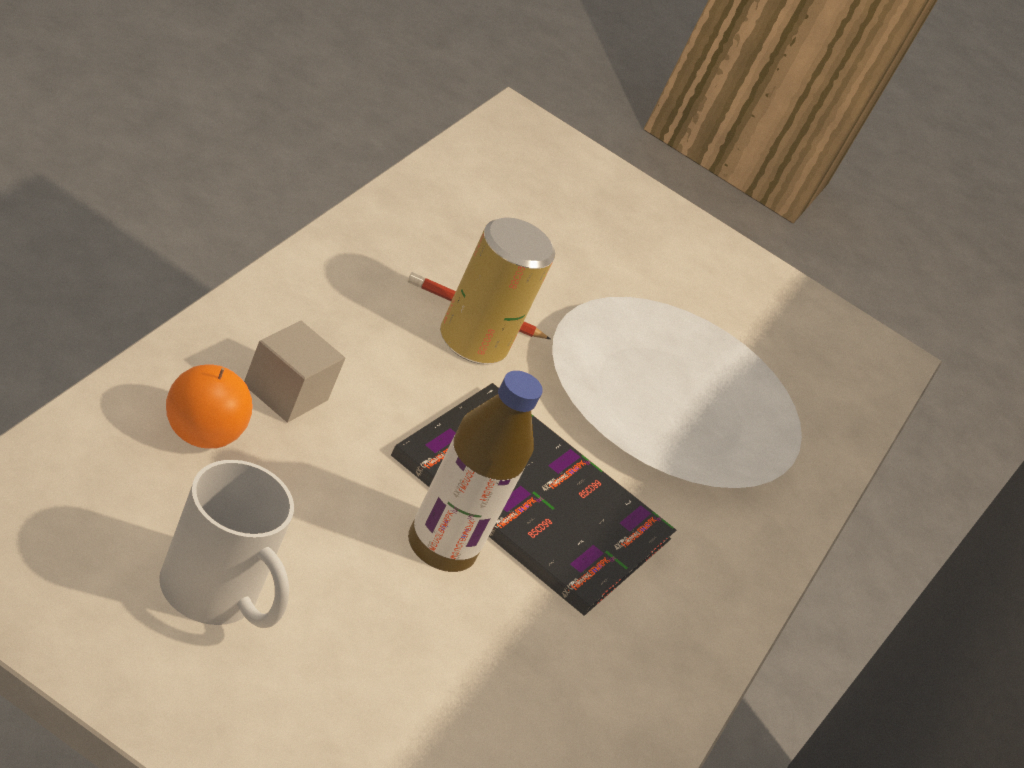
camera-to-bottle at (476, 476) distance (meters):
1.3
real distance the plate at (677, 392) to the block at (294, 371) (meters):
0.4
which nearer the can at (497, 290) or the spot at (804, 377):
can at (497, 290)
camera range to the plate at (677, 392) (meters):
1.7
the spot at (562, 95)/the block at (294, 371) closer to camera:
block at (294, 371)
